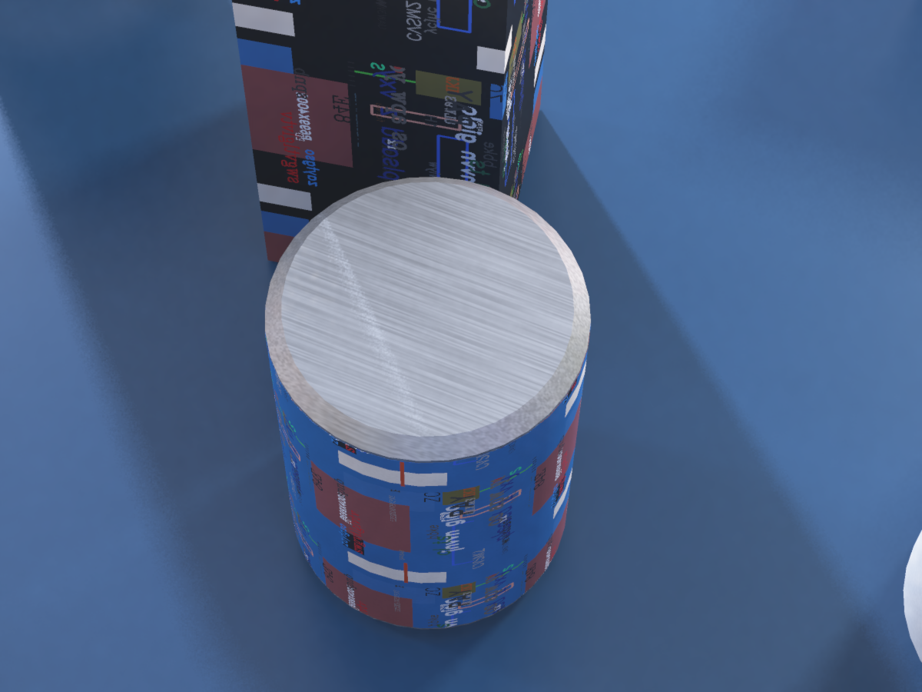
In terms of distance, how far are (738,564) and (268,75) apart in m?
0.180

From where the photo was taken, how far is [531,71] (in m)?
0.579

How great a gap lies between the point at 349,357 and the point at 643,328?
151mm

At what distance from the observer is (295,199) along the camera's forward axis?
0.575 meters

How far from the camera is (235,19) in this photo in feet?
1.669

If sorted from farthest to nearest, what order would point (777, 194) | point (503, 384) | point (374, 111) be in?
point (777, 194)
point (374, 111)
point (503, 384)

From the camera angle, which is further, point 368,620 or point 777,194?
point 777,194

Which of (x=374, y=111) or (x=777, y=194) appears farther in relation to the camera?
(x=777, y=194)

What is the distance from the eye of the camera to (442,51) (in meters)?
0.502

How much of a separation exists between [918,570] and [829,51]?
0.180m

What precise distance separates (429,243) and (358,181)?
82 mm

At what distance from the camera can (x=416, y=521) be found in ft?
1.608

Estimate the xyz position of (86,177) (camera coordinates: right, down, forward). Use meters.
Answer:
(-0.110, -0.050, 0.622)

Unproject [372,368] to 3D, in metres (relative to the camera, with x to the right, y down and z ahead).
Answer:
(-0.020, 0.005, 0.468)

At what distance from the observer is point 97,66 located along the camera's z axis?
641mm

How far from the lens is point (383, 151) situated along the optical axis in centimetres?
54.5

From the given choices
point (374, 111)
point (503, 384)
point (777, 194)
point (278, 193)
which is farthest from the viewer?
point (777, 194)

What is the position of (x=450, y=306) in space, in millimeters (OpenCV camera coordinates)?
(-2, -9, 475)

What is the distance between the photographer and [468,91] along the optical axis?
514 mm

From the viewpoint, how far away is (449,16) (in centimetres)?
49.0

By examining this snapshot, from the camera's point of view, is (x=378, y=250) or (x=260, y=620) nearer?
(x=378, y=250)

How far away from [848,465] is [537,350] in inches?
5.69

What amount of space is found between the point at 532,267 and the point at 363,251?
0.039 m
